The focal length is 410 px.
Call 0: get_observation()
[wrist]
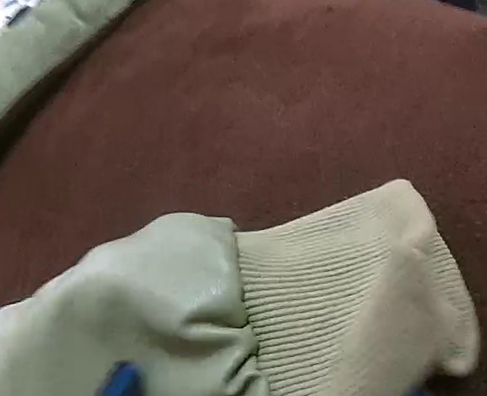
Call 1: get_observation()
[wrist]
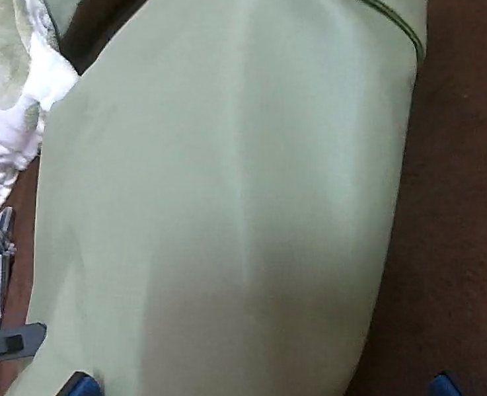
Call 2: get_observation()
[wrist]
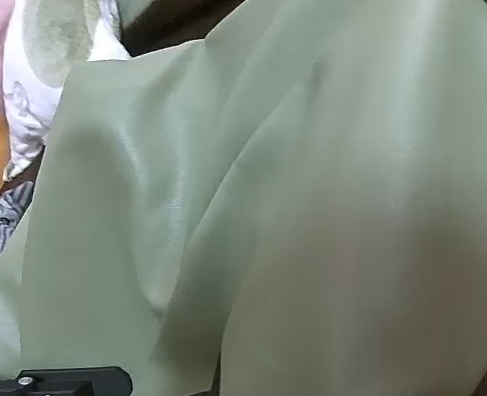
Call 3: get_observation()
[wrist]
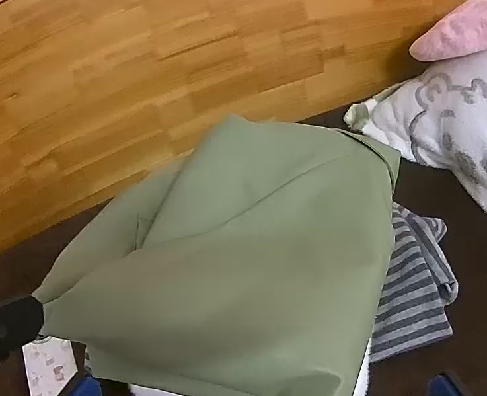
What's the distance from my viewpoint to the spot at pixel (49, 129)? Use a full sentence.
The spot at pixel (49, 129) sits 23.2 in from the camera.
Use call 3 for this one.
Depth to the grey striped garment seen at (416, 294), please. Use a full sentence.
Looking through the camera, the grey striped garment seen at (416, 294) is about 16.3 in away.
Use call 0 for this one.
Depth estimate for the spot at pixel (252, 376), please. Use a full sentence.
From the lens, the spot at pixel (252, 376) is about 3.7 in away.
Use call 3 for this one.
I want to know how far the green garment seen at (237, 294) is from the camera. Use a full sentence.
The green garment seen at (237, 294) lies at roughly 11.0 in from the camera.
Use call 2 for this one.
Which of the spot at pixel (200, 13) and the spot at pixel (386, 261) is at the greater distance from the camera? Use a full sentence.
Looking at the spot at pixel (200, 13) and the spot at pixel (386, 261), the one further back is the spot at pixel (200, 13).
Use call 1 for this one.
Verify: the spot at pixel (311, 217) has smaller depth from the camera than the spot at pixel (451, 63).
yes
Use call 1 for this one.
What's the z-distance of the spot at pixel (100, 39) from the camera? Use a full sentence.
The range from the camera to the spot at pixel (100, 39) is 22.1 in.
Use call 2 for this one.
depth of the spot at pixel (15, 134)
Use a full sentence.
The distance from the camera to the spot at pixel (15, 134) is 32.4 in.
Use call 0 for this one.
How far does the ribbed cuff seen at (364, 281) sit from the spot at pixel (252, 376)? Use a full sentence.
The estimated distance from the ribbed cuff seen at (364, 281) to the spot at pixel (252, 376) is 1.5 in.
